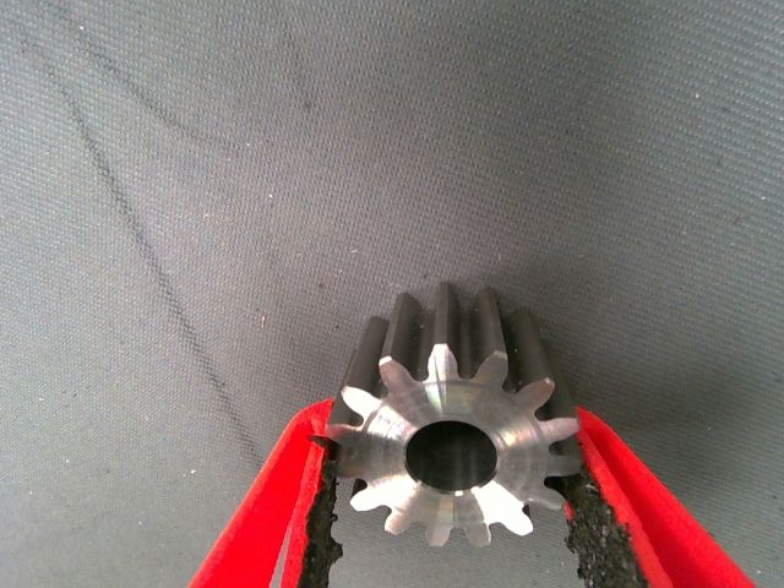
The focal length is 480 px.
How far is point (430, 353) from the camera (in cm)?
7.2
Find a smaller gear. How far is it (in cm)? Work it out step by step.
Position in the image: (447, 447)
Opposite edges: (417, 303), (485, 545)
Size in the image = √((485 - 417)² + (545 - 303)²) = 251 px
True size ≈ 4.5 cm
Distance = focal length × true size / size in the image = 480 × 4.5 / 251 = 8.6 cm
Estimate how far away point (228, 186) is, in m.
0.091
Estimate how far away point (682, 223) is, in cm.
8.6
